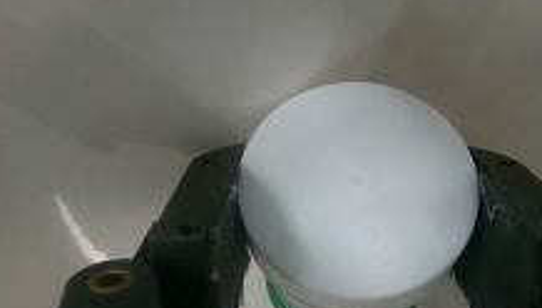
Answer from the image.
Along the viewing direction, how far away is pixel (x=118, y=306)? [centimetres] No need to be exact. About 6 cm
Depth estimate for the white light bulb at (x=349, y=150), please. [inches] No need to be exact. About 4 in
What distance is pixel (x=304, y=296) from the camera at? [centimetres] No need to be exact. About 8 cm
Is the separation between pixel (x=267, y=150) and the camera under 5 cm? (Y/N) N
